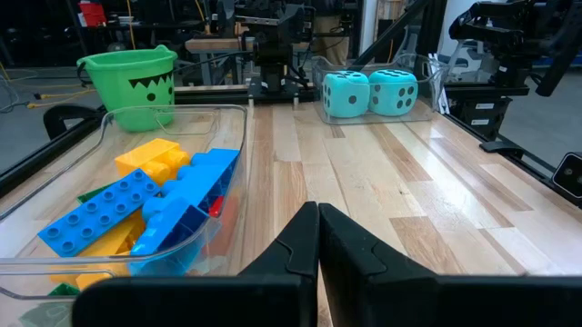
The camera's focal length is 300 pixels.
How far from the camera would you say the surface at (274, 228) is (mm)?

329

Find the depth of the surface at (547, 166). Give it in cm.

204.3

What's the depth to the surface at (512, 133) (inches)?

101.2

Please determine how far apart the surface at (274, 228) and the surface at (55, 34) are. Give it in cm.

592.9

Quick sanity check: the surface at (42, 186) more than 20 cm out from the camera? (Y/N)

Y

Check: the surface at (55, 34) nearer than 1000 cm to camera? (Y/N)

Y

